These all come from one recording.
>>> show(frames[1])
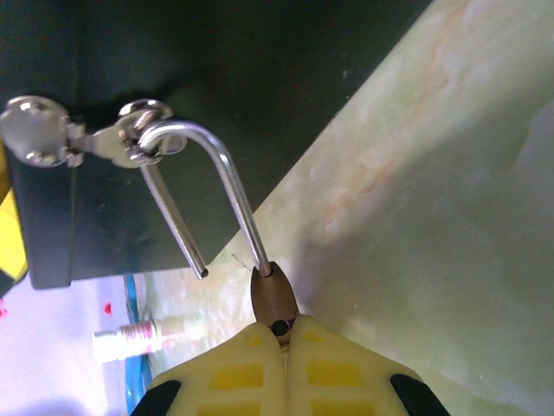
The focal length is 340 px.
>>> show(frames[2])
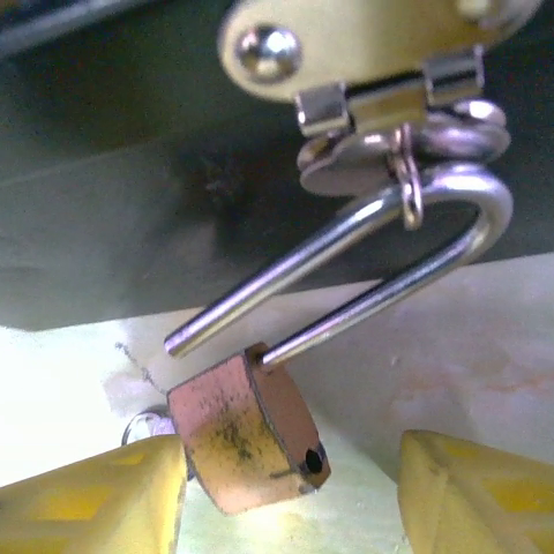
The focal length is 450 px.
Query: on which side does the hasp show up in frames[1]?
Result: left
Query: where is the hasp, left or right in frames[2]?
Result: right
